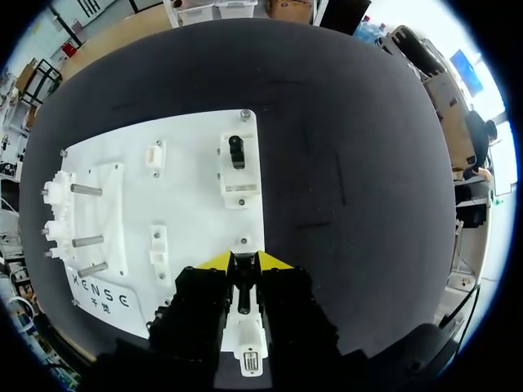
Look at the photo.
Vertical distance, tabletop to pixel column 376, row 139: 0.0 inches.
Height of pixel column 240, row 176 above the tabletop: 1.2 inches.
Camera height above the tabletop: 6.1 inches.
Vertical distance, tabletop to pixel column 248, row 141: 1.2 inches.
